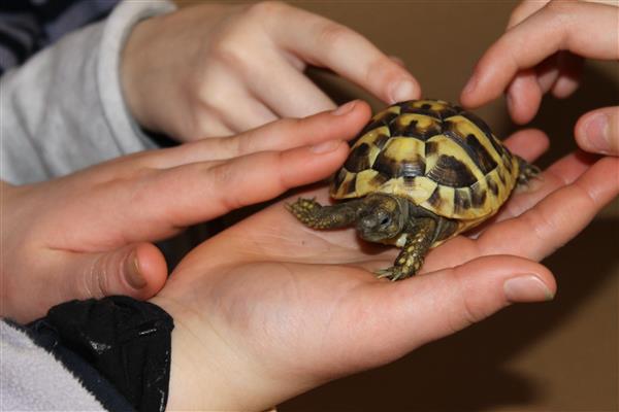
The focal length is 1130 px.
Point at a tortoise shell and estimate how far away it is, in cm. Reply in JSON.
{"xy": [431, 162], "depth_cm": 36.0}
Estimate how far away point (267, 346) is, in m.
0.307
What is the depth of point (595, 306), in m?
0.481
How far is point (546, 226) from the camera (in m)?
0.333
